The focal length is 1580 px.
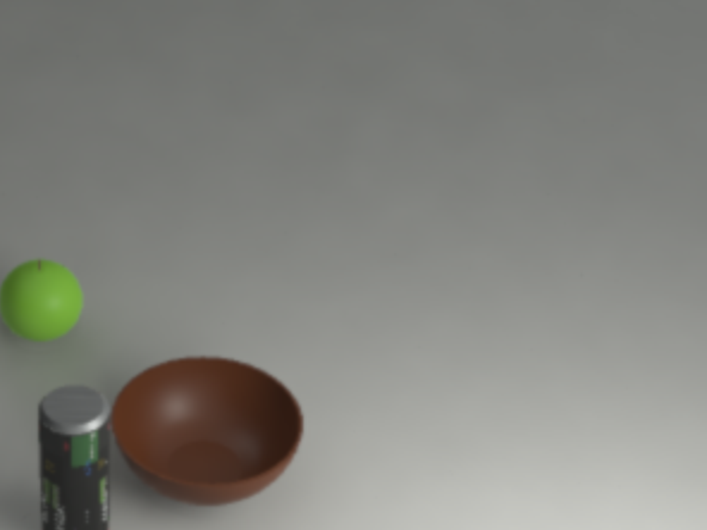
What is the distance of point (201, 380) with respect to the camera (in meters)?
1.325

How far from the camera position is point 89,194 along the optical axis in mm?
1595

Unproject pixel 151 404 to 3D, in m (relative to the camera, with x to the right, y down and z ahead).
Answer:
(-0.168, 0.117, 1.307)

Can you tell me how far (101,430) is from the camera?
1.138m

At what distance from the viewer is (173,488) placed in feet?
3.951

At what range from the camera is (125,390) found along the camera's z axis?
4.187ft

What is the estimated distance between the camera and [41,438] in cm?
114.2

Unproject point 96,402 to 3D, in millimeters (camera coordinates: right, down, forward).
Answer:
(-189, 101, 1147)

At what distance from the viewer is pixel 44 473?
1.161m

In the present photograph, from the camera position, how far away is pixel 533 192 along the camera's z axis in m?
1.674

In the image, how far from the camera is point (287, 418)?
4.244ft

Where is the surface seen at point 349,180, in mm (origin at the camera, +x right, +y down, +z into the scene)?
(-4, -88, 1660)
